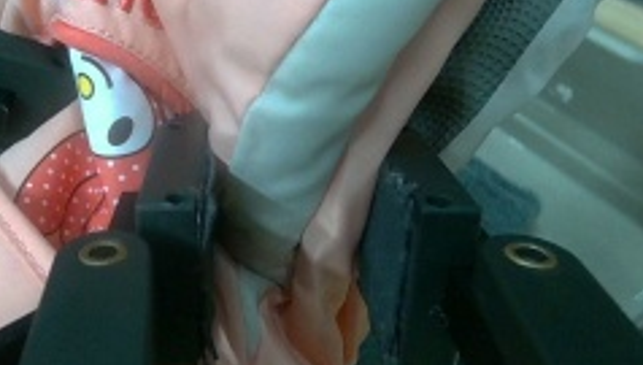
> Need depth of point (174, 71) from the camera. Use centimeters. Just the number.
9
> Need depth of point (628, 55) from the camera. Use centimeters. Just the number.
22
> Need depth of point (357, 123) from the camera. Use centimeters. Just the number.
8
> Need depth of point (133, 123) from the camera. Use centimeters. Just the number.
9
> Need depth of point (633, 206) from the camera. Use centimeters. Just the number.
25
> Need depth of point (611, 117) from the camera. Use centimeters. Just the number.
25
